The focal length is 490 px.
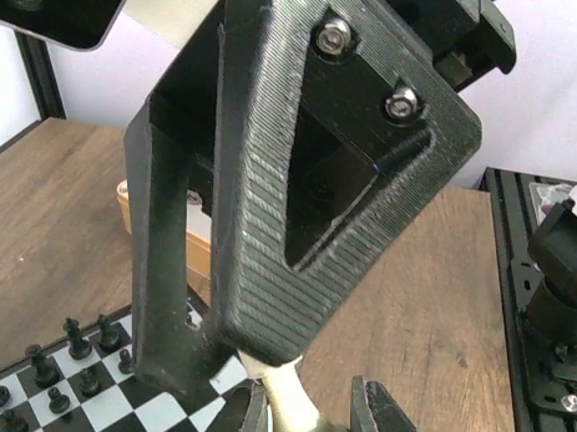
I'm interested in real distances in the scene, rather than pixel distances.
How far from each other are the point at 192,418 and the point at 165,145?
32.5 centimetres

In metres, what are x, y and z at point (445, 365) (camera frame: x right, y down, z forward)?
(0.152, 0.145, 0.460)

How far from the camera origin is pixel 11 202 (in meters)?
0.639

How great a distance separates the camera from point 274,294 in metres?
0.080

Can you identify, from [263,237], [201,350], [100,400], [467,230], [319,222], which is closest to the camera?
[263,237]

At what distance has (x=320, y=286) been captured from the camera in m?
0.086

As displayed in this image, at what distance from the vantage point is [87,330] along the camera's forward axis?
1.510ft

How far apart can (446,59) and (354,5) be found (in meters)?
0.037

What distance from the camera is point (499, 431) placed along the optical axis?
1.336 feet

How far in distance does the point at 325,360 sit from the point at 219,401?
110 mm

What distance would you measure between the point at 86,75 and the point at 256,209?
0.841 metres

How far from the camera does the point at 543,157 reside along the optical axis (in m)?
0.711

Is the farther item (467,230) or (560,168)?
(560,168)

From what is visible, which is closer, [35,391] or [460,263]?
[35,391]

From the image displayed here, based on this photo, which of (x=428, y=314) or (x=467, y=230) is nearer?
(x=428, y=314)

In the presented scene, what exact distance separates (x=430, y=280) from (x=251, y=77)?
0.501 m

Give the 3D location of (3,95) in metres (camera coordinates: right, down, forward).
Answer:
(-0.439, -0.185, 0.770)

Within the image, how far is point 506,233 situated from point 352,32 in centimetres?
58.7

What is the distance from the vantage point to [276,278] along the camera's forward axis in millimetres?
81

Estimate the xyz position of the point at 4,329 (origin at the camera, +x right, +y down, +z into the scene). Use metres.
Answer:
(-0.278, 0.111, 0.479)

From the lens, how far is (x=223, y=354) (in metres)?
0.107

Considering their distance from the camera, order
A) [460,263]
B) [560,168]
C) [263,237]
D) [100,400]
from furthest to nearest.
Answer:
[560,168] > [460,263] > [100,400] > [263,237]

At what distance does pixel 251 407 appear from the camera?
0.265ft
